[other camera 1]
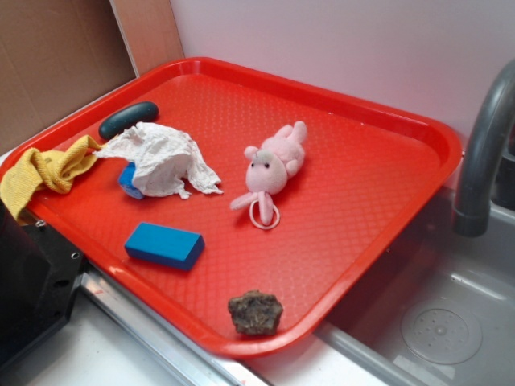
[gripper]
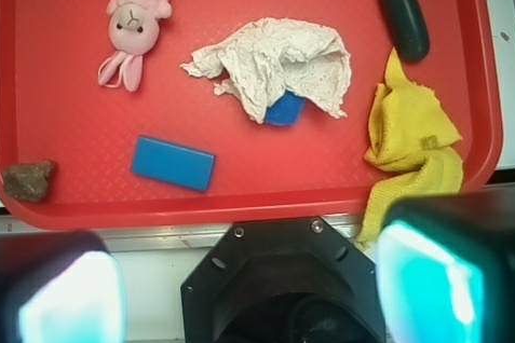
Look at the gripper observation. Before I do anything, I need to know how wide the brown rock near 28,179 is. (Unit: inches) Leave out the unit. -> 1.4
